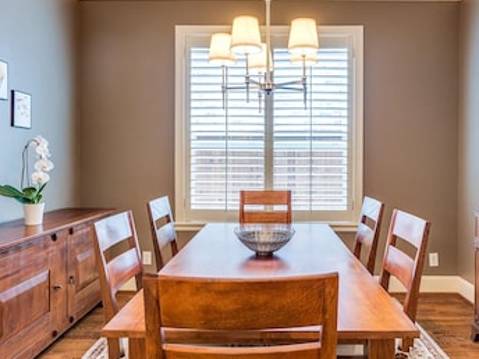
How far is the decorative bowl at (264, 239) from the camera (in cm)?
214.4
